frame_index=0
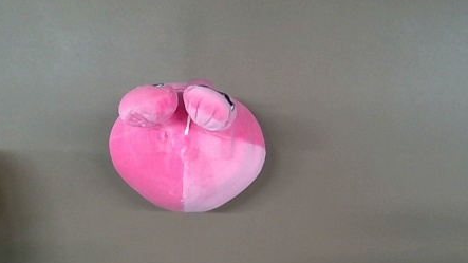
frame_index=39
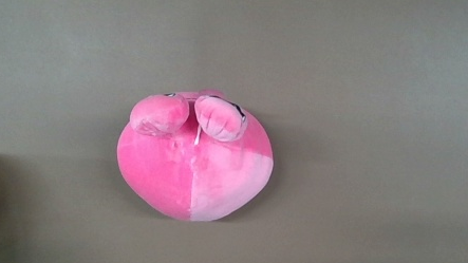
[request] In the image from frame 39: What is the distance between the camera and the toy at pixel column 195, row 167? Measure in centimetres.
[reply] 43.4 cm.
